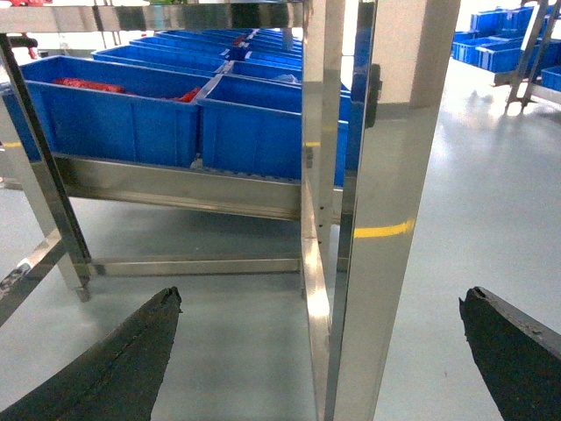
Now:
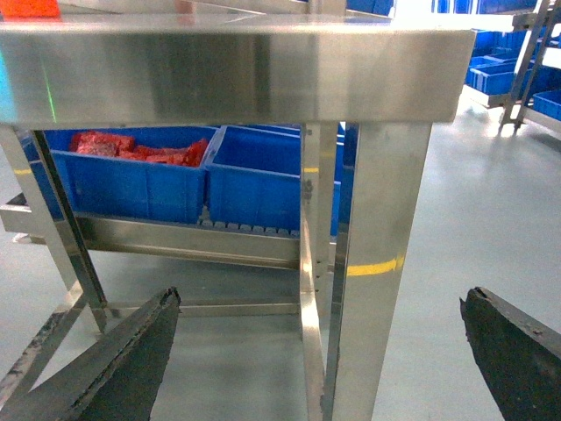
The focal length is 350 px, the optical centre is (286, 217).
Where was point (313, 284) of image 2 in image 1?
[315, 231]
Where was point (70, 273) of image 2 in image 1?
[47, 216]
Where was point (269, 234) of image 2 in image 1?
[268, 180]
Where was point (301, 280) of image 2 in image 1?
[303, 227]
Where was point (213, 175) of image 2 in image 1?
[206, 112]
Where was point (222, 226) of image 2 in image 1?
[216, 172]
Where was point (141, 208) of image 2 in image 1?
[128, 151]
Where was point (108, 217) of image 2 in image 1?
[90, 158]
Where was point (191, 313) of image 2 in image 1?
[183, 270]
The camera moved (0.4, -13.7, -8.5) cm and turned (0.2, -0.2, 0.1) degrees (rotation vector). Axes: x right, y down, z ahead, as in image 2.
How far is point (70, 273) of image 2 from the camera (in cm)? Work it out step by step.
Same point in image 1: (47, 216)
Lens distortion: small
Without the rotation = (47, 216) rotated by (-0.2, 0.2, -0.1) degrees = (49, 218)
Shift in y = 218 - 273 = -55 px
Pixels from centre = 218 - 217 = 1 px
Depth = (focal length · move down - pixels from centre · move ahead) / shift = (350 · (-13.7) - 1 · (-8.5)) / (-55) = (-4795 - (-8.5)) / (-55) = -4786.5 / (-55) = 87.0 cm
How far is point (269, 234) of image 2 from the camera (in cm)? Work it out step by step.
Same point in image 1: (268, 180)
Lens distortion: small
Without the rotation = (268, 180) rotated by (-0.2, 0.2, -0.1) degrees = (269, 181)
Shift in y = 181 - 234 = -53 px
Pixels from centre = 181 - 217 = -36 px
Depth = (focal length · move down - pixels from centre · move ahead) / shift = (350 · (-13.7) - (-36) · (-8.5)) / (-53) = (-4795 - 306) / (-53) = -5101 / (-53) = 96.2 cm
